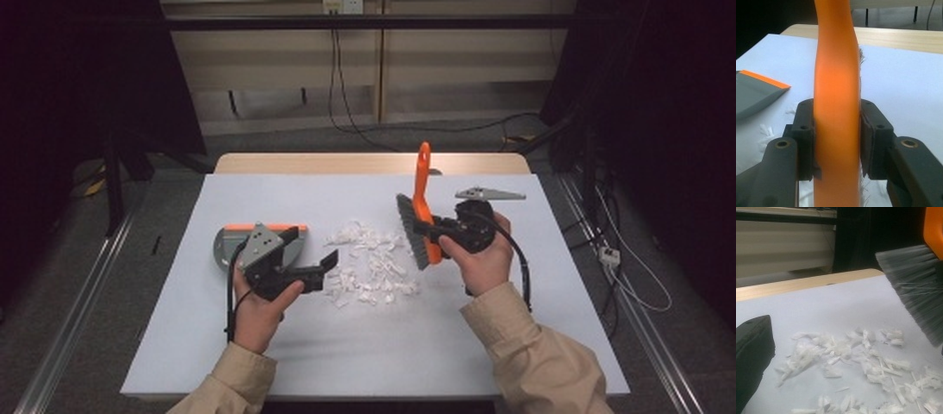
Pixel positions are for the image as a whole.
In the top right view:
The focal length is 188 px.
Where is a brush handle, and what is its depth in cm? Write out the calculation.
Position in the image: (838, 112)
Endpoints: (813, 103), (859, 103)
Span in the image = 859 − 813 = 46 px
Actual span ≈ 2.2 cm
Depth = focal length × actual span / span in the image = 188 × 2.2 / 46 = 9.0 cm
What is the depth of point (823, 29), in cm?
8.5
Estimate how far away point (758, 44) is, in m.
0.558
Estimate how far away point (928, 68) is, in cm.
29.1
